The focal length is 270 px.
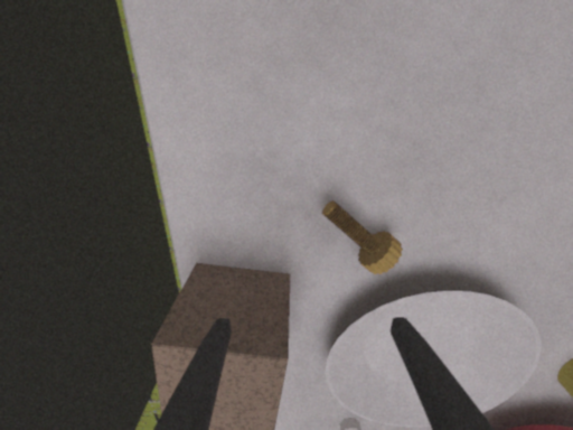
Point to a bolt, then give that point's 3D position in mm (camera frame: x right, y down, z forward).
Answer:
[375, 250], at (58, 23, 179)

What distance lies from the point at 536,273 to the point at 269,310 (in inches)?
8.01

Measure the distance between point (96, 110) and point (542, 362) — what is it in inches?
32.91

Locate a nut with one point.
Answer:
(350, 424)

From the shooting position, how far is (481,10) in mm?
137

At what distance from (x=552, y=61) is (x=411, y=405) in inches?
11.37

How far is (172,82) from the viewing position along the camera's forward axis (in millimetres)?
156

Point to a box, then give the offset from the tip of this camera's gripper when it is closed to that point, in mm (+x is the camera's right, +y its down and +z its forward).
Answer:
(249,346), offset (-32, 23, 29)

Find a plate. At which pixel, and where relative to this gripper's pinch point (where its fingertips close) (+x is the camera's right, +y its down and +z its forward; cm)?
[459, 336], offset (13.6, 5.4, 11.0)

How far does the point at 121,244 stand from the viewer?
2.323ft

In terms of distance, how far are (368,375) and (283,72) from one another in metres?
0.263

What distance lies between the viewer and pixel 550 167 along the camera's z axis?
0.561 feet

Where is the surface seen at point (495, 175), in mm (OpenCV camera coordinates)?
(133, -25, 174)

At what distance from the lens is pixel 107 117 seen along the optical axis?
64.7cm

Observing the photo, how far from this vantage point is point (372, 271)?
181 mm

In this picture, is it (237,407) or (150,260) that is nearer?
(237,407)

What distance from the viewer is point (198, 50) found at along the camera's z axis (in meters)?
0.149

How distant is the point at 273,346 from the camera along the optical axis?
0.153 m

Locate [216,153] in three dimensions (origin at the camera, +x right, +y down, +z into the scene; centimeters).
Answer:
(-4.4, -3.9, 17.3)

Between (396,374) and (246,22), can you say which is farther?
(396,374)
